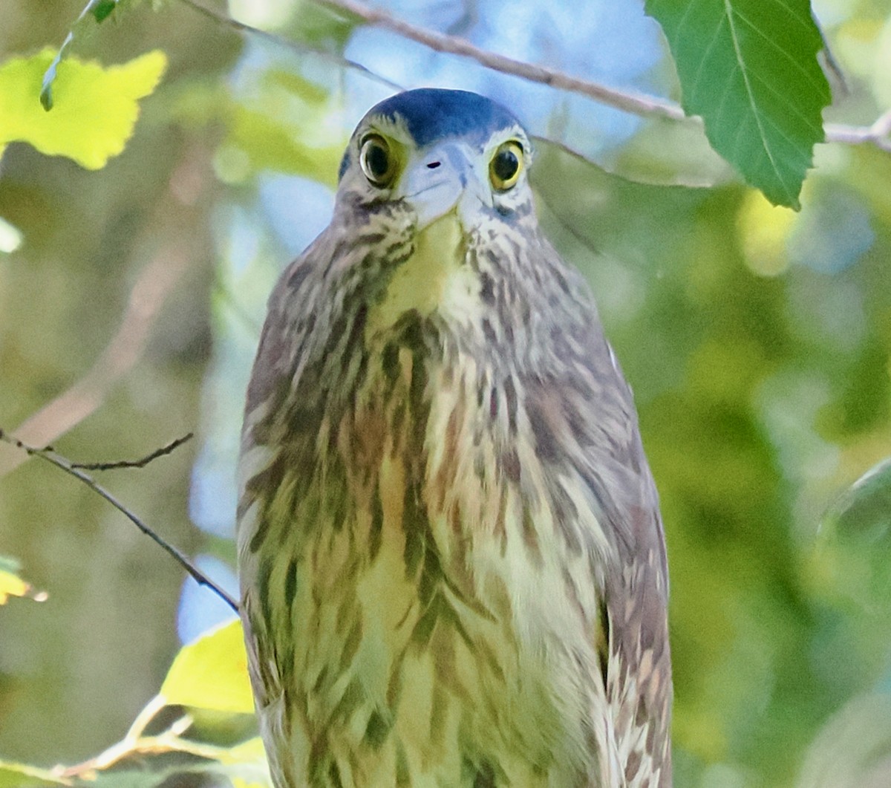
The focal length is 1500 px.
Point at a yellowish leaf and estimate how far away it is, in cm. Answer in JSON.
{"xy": [212, 673], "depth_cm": 40.3}
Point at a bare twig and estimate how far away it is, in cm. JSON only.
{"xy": [132, 463], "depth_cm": 39.2}
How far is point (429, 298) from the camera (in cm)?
29.3
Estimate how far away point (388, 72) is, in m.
0.46
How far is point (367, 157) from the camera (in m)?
0.30
